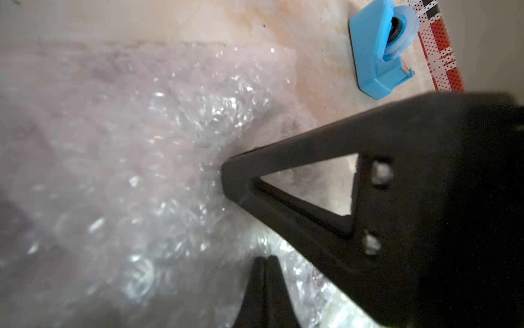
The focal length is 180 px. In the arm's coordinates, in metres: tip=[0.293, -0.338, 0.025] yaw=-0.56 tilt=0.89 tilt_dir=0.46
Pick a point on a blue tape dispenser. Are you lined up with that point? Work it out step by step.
Blue tape dispenser: at (380, 48)
Going straight down, the gripper lands at: (250, 260)
Offset right in the image ≈ 0.146 m
Offset up in the image ≈ 0.193 m
Image right, in the arm's axes = (cos(yaw), sin(yaw)) = (cos(-0.56), sin(-0.56)) = (0.847, -0.531)
Image up, in the arm's axes = (-sin(yaw), cos(yaw)) = (0.531, 0.847)
Move = offset right · image right + offset up · image up = 0.146 · (0.847, -0.531) + 0.193 · (0.531, 0.847) = (0.226, 0.086) m
New position = tip + move = (0.293, -0.338) + (0.226, 0.086) = (0.519, -0.252) m
Length of the move = √(0.226² + 0.086²) = 0.242 m
Lined up (within 0.02 m)? 0.242 ≥ 0.02, so no
